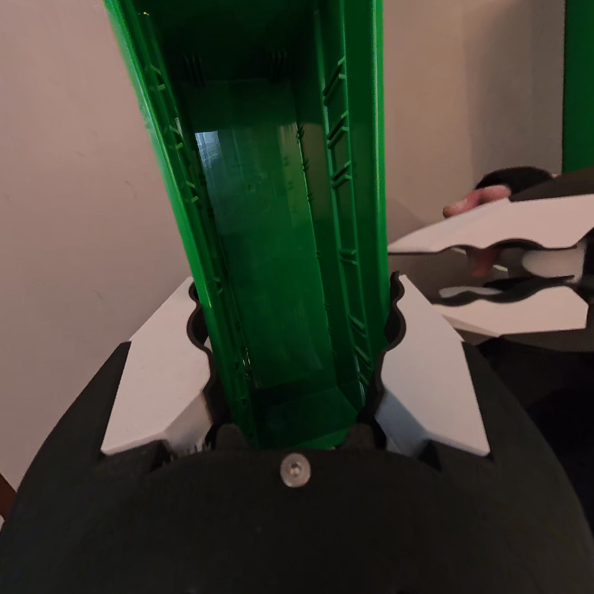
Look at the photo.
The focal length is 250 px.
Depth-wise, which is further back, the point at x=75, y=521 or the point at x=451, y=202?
the point at x=451, y=202
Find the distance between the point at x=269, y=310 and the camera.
197 mm
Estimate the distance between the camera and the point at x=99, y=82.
182 mm
